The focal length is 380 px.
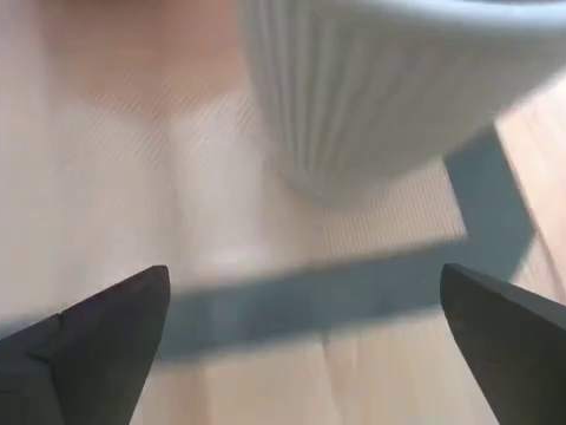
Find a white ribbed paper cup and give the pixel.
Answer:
(416, 83)

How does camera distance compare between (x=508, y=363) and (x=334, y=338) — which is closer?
(x=508, y=363)

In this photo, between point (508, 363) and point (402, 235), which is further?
point (402, 235)

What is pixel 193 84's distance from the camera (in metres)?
0.16

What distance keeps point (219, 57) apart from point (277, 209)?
75mm

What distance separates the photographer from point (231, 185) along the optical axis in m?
0.15

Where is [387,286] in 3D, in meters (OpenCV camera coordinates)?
(0.038, 0.027, 0.140)

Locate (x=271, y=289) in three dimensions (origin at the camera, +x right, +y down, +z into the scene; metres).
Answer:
(-0.004, 0.028, 0.139)

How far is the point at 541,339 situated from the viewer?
0.07 metres

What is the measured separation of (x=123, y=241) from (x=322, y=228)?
0.08 meters

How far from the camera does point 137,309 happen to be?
0.276 ft

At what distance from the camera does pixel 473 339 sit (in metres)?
0.09

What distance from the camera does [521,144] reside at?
0.518 ft

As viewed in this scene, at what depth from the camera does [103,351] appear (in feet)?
0.23

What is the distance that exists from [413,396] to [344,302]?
0.124ft

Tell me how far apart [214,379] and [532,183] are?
0.14m

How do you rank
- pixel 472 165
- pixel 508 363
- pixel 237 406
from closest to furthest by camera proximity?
pixel 508 363
pixel 237 406
pixel 472 165

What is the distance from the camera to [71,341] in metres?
0.06
